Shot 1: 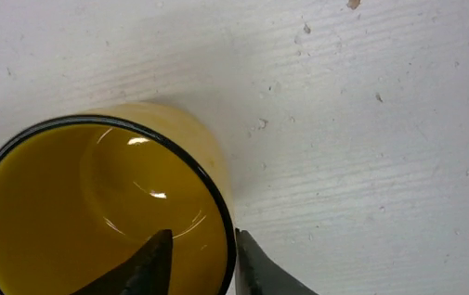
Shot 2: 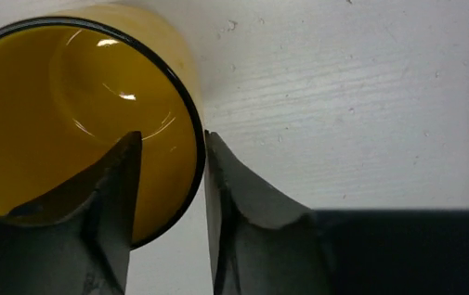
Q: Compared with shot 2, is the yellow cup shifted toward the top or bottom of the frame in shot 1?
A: bottom
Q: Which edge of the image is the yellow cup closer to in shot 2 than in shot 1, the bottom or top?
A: top
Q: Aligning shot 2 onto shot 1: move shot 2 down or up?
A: down
